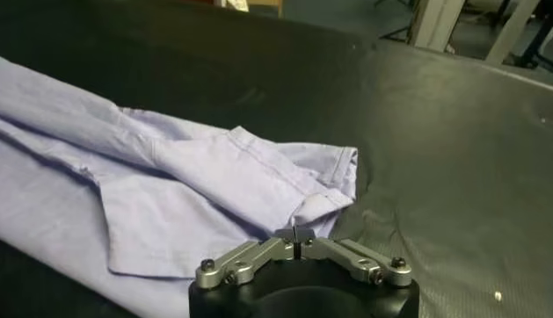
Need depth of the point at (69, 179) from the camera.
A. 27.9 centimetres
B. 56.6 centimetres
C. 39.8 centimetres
A.
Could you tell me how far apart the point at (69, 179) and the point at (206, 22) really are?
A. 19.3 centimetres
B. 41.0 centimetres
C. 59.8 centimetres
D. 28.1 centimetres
B.
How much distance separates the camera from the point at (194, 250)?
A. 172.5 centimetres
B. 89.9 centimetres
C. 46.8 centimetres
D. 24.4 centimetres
D.
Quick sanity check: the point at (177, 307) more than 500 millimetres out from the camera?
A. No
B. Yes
A.
